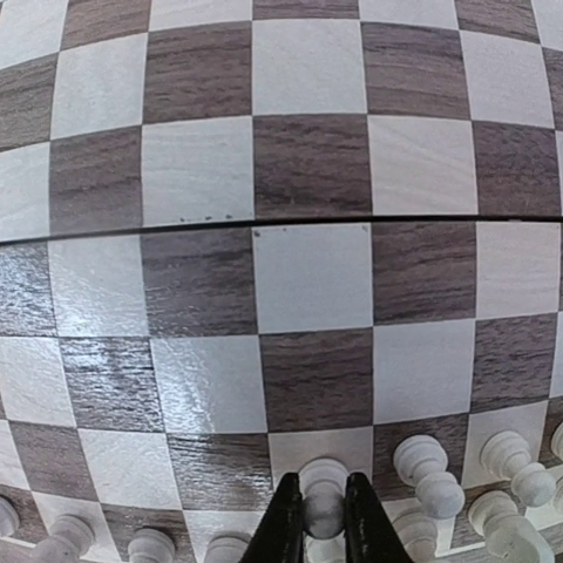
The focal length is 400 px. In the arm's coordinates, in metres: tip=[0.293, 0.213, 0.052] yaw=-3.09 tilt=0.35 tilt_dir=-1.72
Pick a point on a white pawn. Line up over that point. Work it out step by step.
White pawn: pixel (420, 458)
Going straight down, the gripper lands at: (324, 491)
Error right in the image ≈ 0.029 m
Error up in the image ≈ 0.001 m
Image right, in the arm's axes = (cos(yaw), sin(yaw)) = (cos(-3.09), sin(-3.09)) = (-0.999, -0.052)
Image up, in the arm's axes = (-sin(yaw), cos(yaw)) = (0.052, -0.999)
Move = error right × image right + error up × image up = 0.029 × (-0.999, -0.052) + 0.001 × (0.052, -0.999) = (-0.029, -0.003) m
Target = tip + move = (0.293, 0.213) + (-0.029, -0.003) = (0.264, 0.210) m
Distance to move = √((-0.029)² + (-0.003)²) = 0.029 m
Lined up before moving (within 0.02 m)? 0.029 ≥ 0.02, so no
